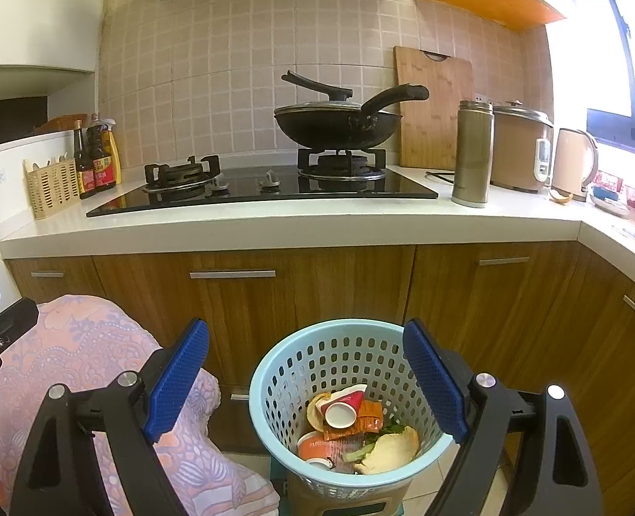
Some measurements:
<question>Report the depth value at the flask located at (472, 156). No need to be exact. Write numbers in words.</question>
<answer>forty centimetres</answer>
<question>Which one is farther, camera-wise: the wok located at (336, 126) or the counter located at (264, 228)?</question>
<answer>the wok</answer>
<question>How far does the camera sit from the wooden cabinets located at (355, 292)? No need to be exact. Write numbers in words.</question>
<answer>forty-seven centimetres</answer>
